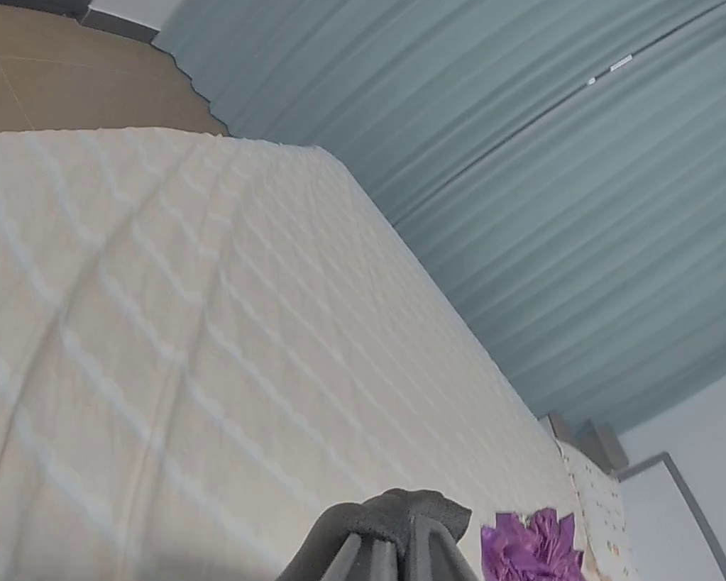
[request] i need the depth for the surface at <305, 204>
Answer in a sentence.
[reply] Relative to the camera, the surface at <305, 204> sits at a depth of 843 mm.
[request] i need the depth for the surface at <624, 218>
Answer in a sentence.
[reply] Relative to the camera, the surface at <624, 218> sits at a depth of 1412 mm.
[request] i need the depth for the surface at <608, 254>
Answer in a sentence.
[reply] Relative to the camera, the surface at <608, 254> sits at a depth of 1478 mm.
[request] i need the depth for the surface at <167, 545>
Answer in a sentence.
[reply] Relative to the camera, the surface at <167, 545> sits at a depth of 220 mm.
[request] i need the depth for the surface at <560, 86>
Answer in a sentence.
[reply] Relative to the camera, the surface at <560, 86> sits at a depth of 1333 mm.
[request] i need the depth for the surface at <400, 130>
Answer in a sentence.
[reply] Relative to the camera, the surface at <400, 130> sits at a depth of 1573 mm.
